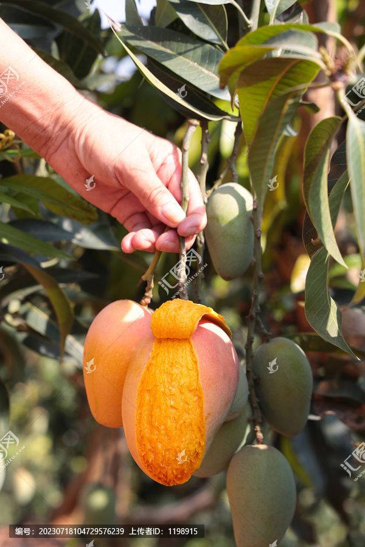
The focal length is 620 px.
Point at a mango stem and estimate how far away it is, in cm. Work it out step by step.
Position in the image: (255, 319)
Opposite edges: (253, 194), (257, 443)
Size in the image = √((257 - 253)² + (443 - 194)²) = 249 px
Physical size ≈ 21.1 cm
Distance from the camera = focal length × physical size / size in the image = 620 × 21.1 / 249 = 52.5 cm
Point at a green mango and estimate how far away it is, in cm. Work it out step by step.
Position in the image: (230, 230)
Opposite edges: (229, 182), (230, 279)
Size in the image = √((230 - 229)² + (279 - 182)²) = 97 px
Physical size ≈ 8.1 cm
Distance from the camera = focal length × physical size / size in the image = 620 × 8.1 / 97 = 51.8 cm
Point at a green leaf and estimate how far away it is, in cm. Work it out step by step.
Position in the image: (320, 182)
Opposite edges: (320, 121), (338, 262)
Size in the image = √((338 - 320)² + (262 - 121)²) = 142 px
Physical size ≈ 9.1 cm
Distance from the camera = focal length × physical size / size in the image = 620 × 9.1 / 142 = 39.7 cm
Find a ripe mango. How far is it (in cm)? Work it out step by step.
Position in the image: (178, 390)
Opposite edges: (158, 481), (196, 304)
Size in the image = √((196 - 158)² + (481 - 304)²) = 181 px
Physical size ≈ 12.5 cm
Distance from the camera = focal length × physical size / size in the image = 620 × 12.5 / 181 = 42.8 cm
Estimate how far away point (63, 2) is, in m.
0.717
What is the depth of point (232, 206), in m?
0.513
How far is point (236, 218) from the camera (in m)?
0.513
